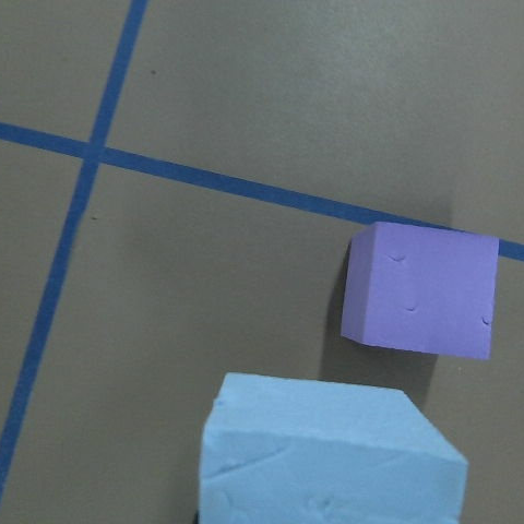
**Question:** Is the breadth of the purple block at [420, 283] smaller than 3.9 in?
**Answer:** Yep.

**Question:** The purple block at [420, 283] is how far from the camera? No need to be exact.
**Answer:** 23 cm from the camera.

